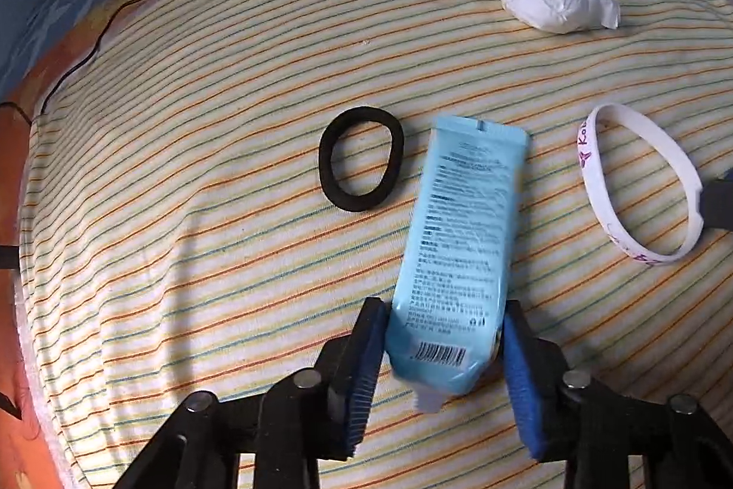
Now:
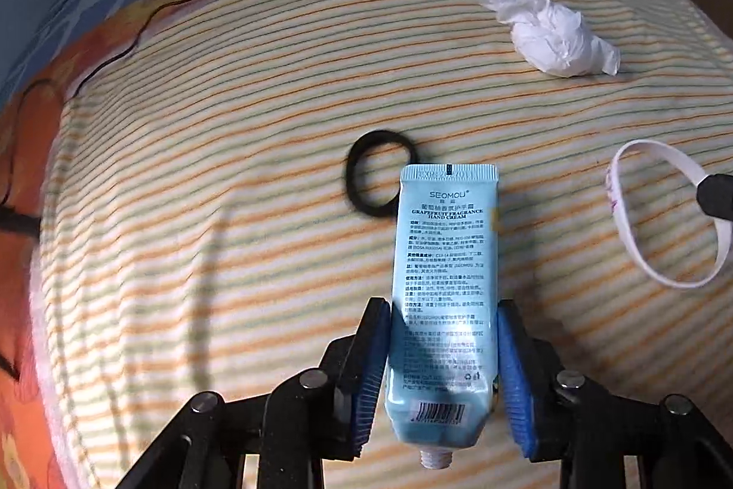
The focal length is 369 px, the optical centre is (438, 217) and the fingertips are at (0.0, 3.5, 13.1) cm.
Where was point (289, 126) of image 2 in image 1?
[258, 114]
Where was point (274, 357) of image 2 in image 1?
[258, 376]
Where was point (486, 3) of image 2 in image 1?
out of view
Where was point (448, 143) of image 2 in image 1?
[436, 116]
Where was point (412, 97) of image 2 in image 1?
[392, 67]
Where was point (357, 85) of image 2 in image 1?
[330, 60]
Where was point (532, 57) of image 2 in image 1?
[523, 13]
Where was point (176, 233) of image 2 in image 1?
[148, 246]
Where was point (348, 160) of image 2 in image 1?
[323, 146]
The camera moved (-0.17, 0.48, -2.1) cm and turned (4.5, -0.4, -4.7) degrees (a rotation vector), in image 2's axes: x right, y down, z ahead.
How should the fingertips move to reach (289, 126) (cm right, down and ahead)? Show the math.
Same point in image 1: (258, 114)
Lens distortion: too large to triangulate
Depth by eye ≈ 17.2 cm
Right of the camera ≈ -7.6 cm
Down from the camera ≈ -4.6 cm
Offset = (right, down, depth) - fingertips = (-7.6, -4.6, 17.2) - (0.0, 3.5, 13.1) = (-7.6, -8.1, 4.1) cm
Between the fingers? no
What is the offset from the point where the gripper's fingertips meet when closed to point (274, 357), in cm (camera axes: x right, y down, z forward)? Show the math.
Same point in image 1: (258, 376)
Lens distortion: too large to triangulate
Depth by eye ≈ 13.0 cm
Right of the camera ≈ -6.6 cm
Down from the camera ≈ 5.6 cm
Offset = (right, down, depth) - fingertips = (-6.6, 5.6, 13.0) - (0.0, 3.5, 13.1) = (-6.6, 2.1, -0.1) cm
Between the fingers? no
